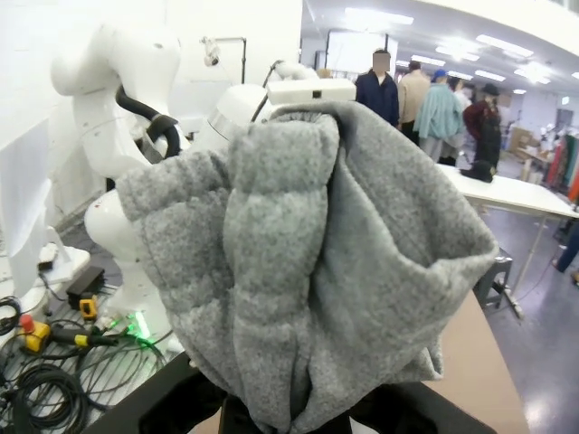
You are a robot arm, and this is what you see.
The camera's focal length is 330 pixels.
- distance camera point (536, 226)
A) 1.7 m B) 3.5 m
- B)
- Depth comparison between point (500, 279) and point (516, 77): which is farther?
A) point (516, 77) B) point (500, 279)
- A)
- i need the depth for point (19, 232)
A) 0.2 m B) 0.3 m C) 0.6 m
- C)
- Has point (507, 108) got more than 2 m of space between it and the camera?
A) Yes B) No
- A)
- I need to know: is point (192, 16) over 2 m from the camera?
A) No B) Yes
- B)
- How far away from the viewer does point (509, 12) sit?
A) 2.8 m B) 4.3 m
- A)
